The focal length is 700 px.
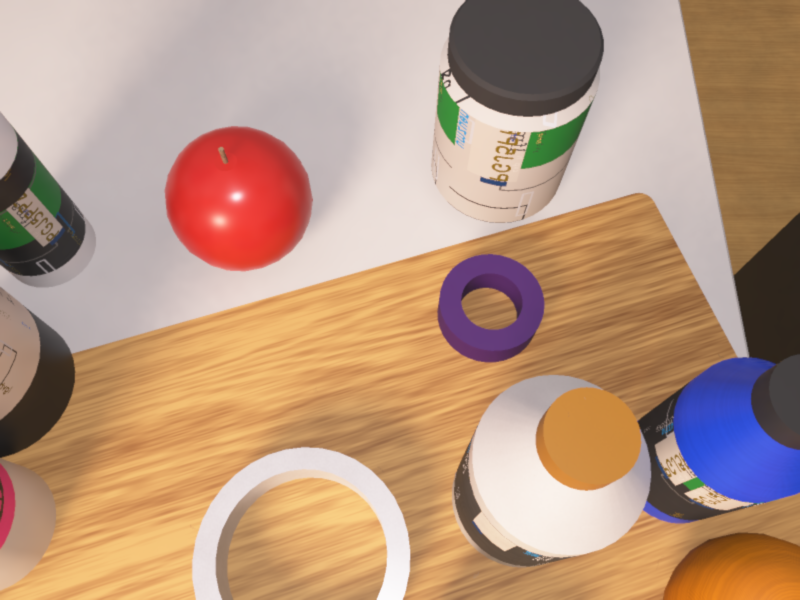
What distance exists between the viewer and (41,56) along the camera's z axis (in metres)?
0.45

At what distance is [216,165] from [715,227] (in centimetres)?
28.0

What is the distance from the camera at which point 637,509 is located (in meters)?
0.24

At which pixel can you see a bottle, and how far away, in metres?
(551, 473), 0.221 metres

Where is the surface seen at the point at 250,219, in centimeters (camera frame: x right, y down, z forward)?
(-7.2, -3.9, 33.8)

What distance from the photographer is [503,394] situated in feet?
0.86

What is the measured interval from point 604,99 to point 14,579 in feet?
1.36

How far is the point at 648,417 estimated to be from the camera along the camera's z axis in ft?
1.05

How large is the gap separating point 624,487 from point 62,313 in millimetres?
302

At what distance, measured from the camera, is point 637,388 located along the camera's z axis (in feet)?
1.20

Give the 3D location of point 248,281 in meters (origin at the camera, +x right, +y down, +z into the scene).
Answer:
(-0.084, -0.010, 0.390)

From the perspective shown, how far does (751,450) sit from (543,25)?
0.662 feet

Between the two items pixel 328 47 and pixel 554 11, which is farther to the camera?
pixel 328 47

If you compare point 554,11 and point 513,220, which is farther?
point 513,220

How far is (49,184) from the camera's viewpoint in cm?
34.5

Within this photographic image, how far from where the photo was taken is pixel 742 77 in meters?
1.25

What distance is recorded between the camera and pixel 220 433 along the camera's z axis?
35.6 centimetres

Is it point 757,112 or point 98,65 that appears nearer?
point 98,65
